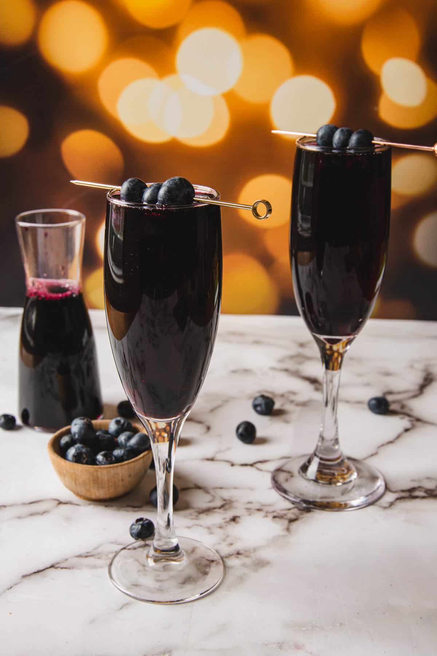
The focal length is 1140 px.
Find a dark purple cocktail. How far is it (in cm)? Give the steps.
Pixel: (335, 299)
Endpoints: (327, 509), (335, 128)
Apparent size = sqrt((335 - 327)**2 + (509 - 128)**2) = 381 px
Real size ~ 20.4 cm
Depth = focal length * real size / apparent size = 1140 * 20.4 / 381 = 61.0 cm
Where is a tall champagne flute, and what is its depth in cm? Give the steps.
Pixel: (163, 365)
Endpoints: (163, 208), (166, 601)
Apparent size = sqrt((166 - 163)**2 + (601 - 208)**2) = 393 px
Real size ~ 18.2 cm
Depth = focal length * real size / apparent size = 1140 * 18.2 / 393 = 52.8 cm
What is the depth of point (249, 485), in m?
0.66
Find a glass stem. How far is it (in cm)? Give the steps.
Pixel: (327, 437)
Endpoints: (327, 483), (330, 340)
Apparent size = sqrt((330 - 327)**2 + (483 - 340)**2) = 143 px
Real size ~ 8.3 cm
Depth = focal length * real size / apparent size = 1140 * 8.3 / 143 = 66.2 cm
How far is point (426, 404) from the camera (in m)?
0.77
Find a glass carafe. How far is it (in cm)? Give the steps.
Pixel: (54, 323)
Endpoints: (50, 209), (58, 428)
Apparent size = sqrt((58 - 50)**2 + (428 - 209)**2) = 219 px
Real size ~ 13.8 cm
Depth = focal length * real size / apparent size = 1140 * 13.8 / 219 = 71.8 cm
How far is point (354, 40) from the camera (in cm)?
89.7
